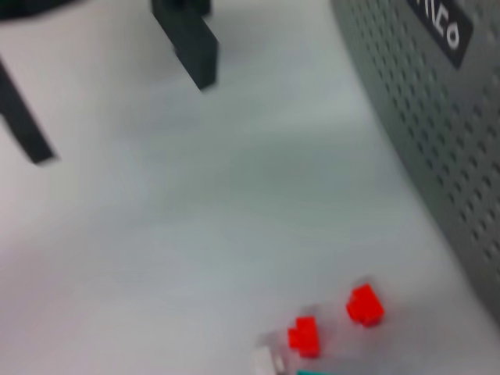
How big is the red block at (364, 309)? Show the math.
Physical size ≈ 1.9 cm
Edge pixels: (354, 290), (373, 325)
Size in the image = sqrt((373 - 354)^2 + (325 - 290)^2) = 40 px
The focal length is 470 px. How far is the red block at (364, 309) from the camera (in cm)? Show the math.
Distance from the camera = focal length * physical size / size in the image = 470 * 1.9 / 40 = 22.3 cm
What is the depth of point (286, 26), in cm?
34.9
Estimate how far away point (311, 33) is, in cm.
34.4
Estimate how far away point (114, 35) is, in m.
0.35
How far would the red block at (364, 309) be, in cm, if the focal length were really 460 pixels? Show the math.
Distance from the camera = focal length * physical size / size in the image = 460 * 1.9 / 40 = 21.9 cm
